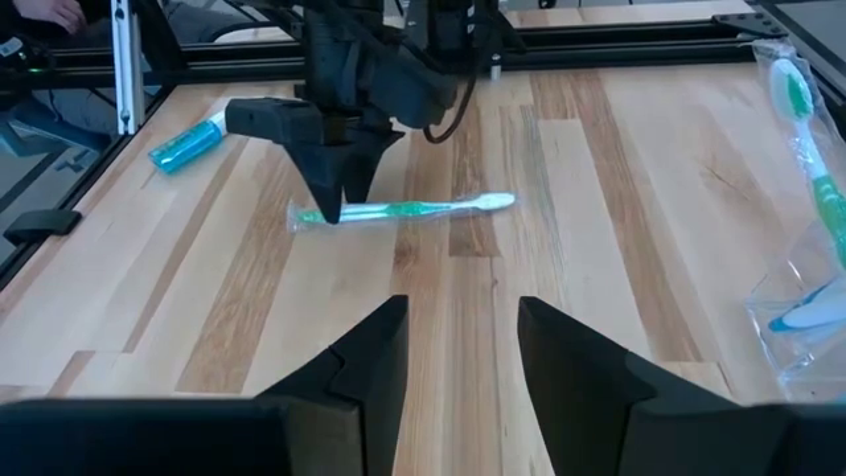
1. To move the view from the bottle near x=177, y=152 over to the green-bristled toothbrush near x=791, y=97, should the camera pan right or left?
right
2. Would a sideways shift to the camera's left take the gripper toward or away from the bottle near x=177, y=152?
toward
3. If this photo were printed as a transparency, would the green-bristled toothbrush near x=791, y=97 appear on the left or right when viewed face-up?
right
